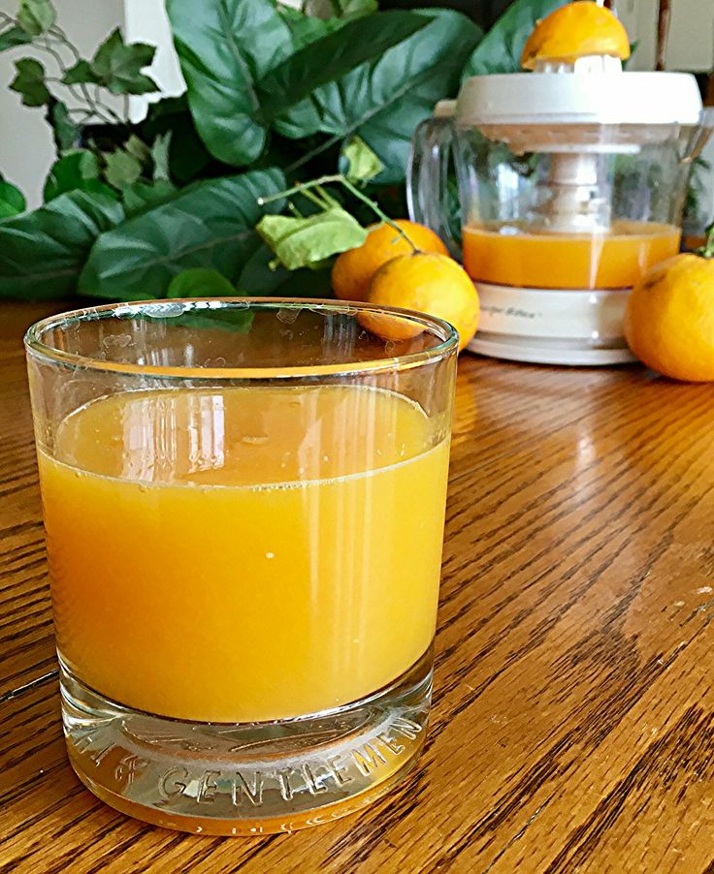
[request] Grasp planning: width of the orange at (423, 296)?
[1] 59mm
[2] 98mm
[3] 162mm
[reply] 1
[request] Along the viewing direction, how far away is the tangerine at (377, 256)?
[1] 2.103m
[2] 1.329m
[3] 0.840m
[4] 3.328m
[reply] 3
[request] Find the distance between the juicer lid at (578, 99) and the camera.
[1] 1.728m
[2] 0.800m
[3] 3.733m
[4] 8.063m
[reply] 2
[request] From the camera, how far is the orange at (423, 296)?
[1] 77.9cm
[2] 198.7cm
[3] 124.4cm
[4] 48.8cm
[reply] 1
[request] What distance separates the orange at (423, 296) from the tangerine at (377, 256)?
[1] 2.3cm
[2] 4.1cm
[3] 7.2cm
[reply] 3
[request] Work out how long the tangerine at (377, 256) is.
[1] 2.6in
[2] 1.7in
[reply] 1
